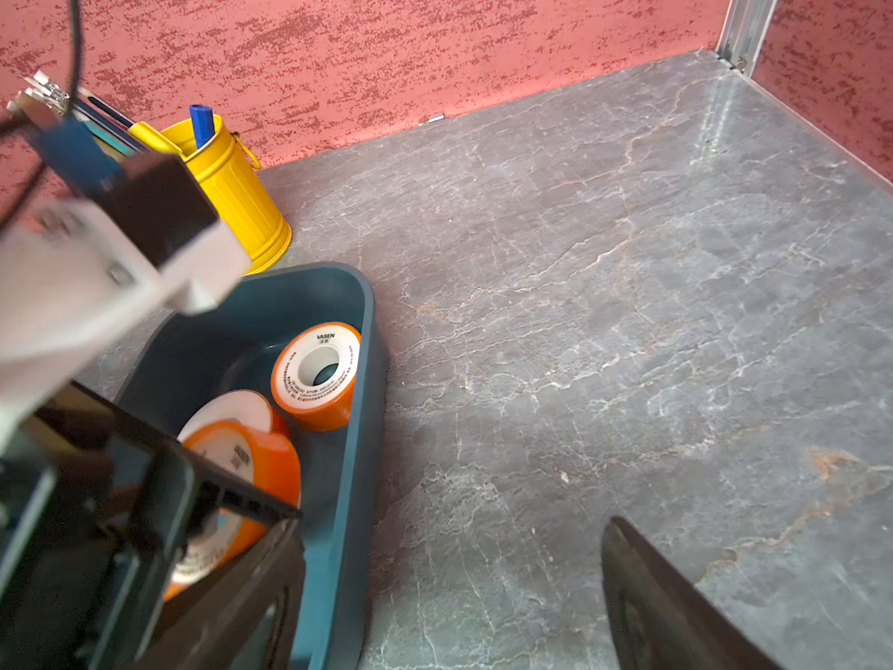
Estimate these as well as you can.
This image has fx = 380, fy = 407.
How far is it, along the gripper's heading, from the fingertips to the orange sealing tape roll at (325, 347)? ~17.6 cm
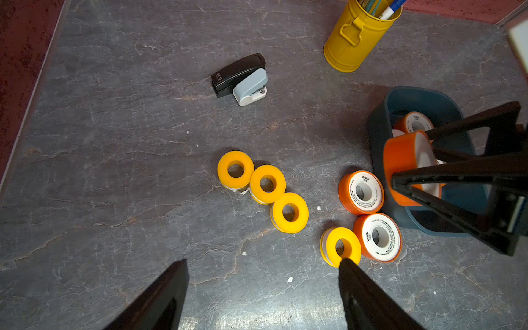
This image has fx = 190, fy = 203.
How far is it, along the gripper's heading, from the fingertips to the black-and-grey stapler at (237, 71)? ~29.4 cm
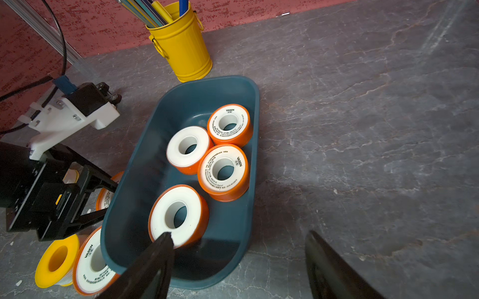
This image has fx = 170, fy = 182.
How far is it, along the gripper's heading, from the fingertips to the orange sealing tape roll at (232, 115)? ~19.5 cm
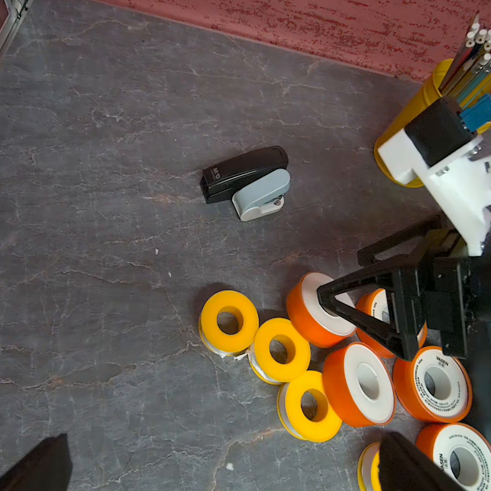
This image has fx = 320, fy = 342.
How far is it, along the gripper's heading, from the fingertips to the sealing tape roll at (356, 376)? ~15.9 cm
